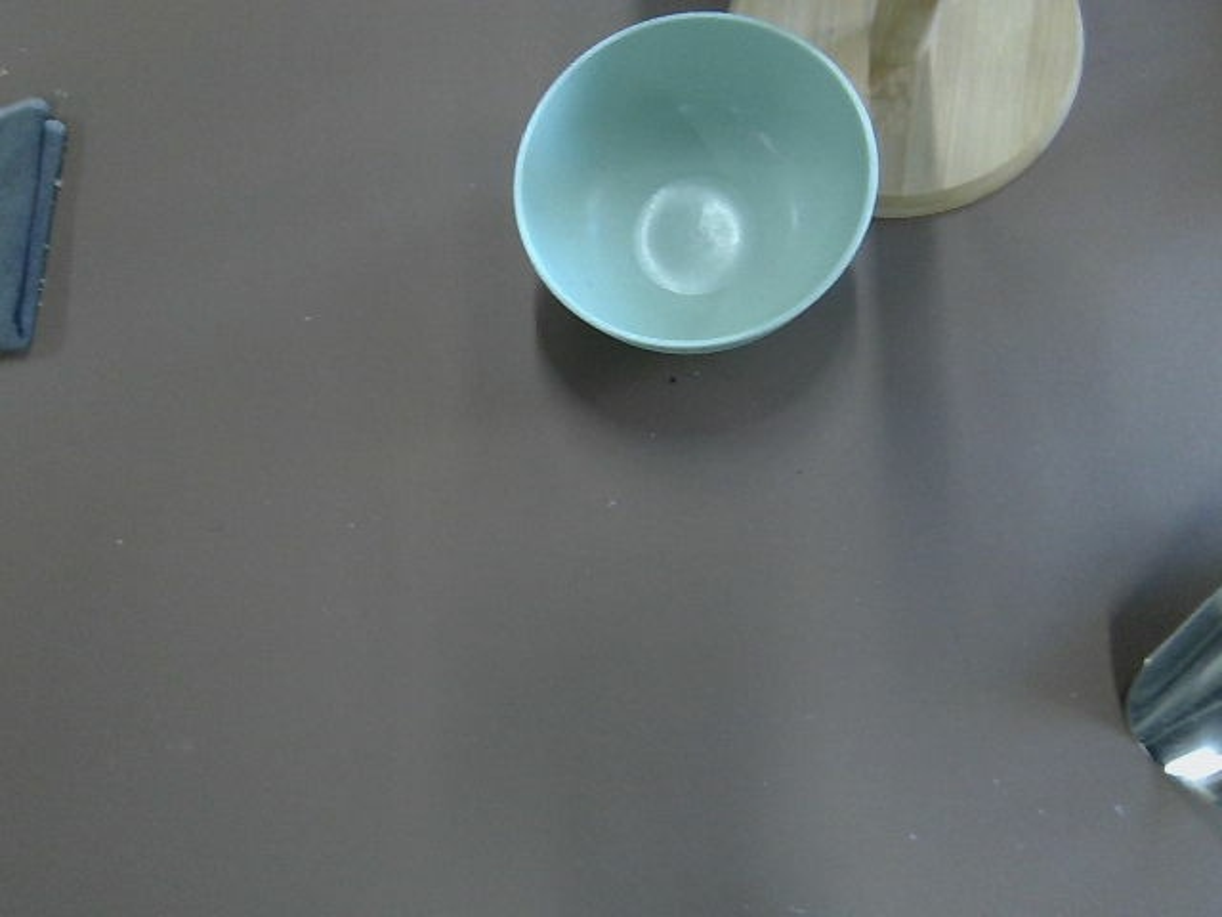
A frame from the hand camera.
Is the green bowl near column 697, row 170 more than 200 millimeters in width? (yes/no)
no
